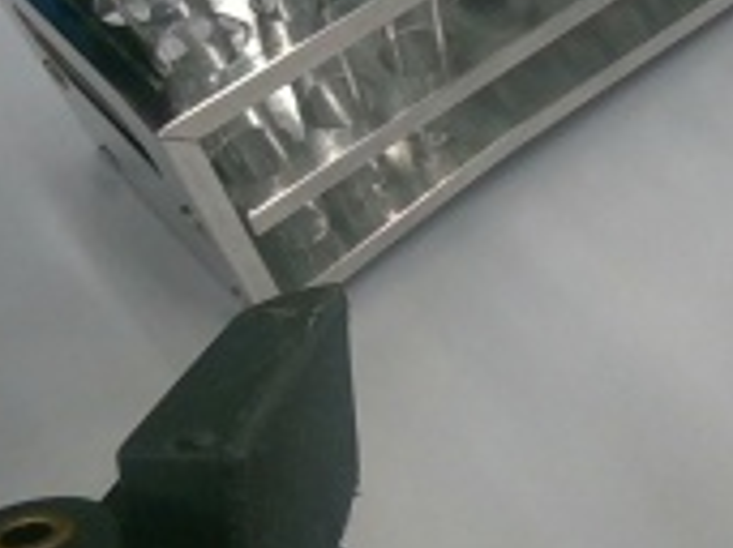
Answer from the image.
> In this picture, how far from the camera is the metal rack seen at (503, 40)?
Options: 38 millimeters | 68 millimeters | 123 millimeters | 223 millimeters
223 millimeters
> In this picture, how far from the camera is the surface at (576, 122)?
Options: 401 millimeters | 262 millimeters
262 millimeters
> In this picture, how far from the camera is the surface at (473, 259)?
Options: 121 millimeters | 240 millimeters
240 millimeters
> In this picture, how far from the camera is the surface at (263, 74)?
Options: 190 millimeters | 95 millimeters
190 millimeters
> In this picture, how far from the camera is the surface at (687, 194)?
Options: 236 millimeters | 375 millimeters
236 millimeters
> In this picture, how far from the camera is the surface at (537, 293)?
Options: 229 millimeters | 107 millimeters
229 millimeters
